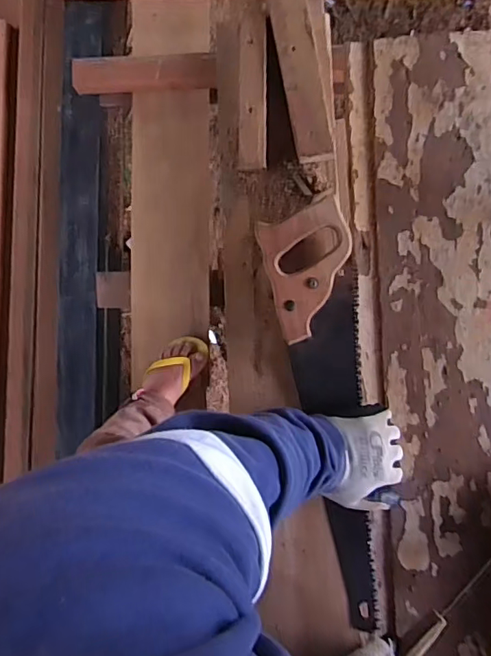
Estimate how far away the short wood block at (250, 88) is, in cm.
61.2
